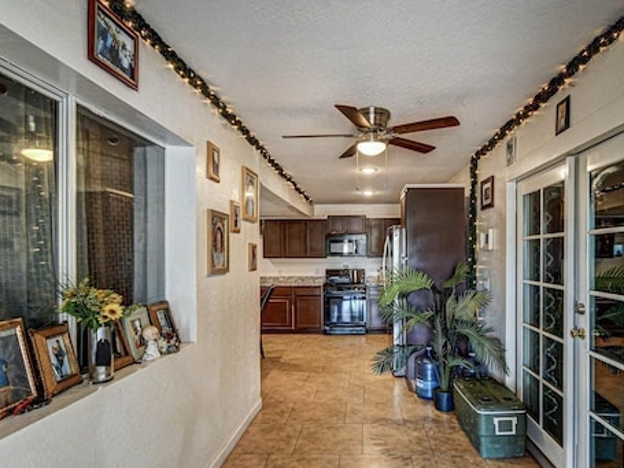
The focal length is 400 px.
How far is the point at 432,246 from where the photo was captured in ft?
13.4

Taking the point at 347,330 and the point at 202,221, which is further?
the point at 347,330

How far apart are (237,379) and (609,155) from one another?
276 centimetres

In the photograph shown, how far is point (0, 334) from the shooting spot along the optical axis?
53.0 inches

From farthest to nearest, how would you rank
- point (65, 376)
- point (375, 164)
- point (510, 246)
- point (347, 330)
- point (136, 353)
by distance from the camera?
point (347, 330) > point (375, 164) > point (510, 246) > point (136, 353) > point (65, 376)

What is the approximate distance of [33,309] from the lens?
5.18ft

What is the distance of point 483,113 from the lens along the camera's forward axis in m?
2.79

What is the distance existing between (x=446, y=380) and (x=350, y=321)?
3619mm

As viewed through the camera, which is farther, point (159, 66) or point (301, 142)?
point (301, 142)

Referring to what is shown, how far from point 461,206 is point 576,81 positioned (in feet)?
7.12

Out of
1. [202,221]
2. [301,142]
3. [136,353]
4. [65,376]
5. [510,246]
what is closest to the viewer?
[65,376]

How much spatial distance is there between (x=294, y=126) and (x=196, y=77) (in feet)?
3.20

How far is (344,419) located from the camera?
3.32m

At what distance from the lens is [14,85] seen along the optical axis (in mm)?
1545

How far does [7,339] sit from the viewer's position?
1362 mm

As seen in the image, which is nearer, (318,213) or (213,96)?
(213,96)

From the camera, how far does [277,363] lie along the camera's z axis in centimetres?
525

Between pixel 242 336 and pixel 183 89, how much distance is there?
1800 mm

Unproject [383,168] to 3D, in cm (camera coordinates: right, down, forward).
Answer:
(83, -75, 458)

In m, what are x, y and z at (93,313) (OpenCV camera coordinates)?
(-0.79, 0.30, 1.60)

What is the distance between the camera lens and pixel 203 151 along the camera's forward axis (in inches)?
100

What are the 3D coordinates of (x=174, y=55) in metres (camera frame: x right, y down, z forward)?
(-0.66, -0.88, 2.14)

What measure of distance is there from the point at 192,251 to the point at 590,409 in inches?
92.4
